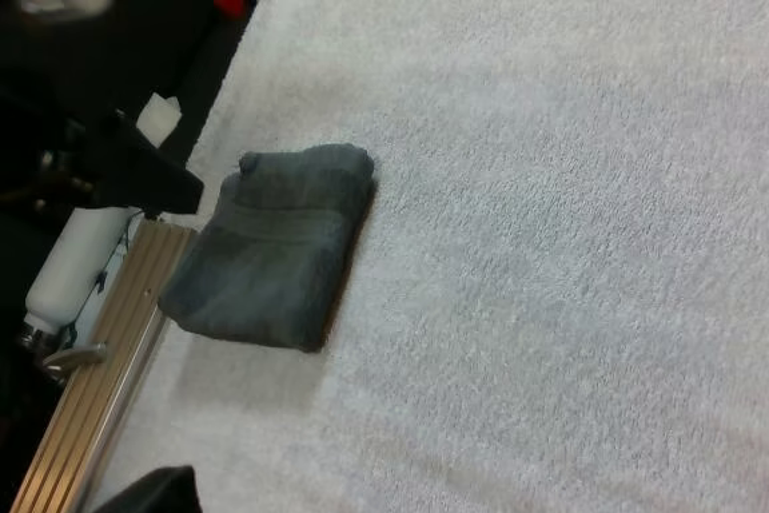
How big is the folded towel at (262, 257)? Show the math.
Actual size ≈ 14.8 cm
Opposite edges: (235, 341), (299, 151)
Size in the image = √((299 - 235)² + (341 - 151)²) = 200 px
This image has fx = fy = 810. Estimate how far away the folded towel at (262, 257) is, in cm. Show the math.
Depth = focal length × actual size / size in the image = 810 × 14.8 / 200 = 59.9 cm
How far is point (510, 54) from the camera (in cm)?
54.7
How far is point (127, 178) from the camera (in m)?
0.45
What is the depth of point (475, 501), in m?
0.44
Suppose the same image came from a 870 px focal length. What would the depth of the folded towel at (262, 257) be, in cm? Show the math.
Depth = focal length × actual size / size in the image = 870 × 14.8 / 200 = 64.4 cm
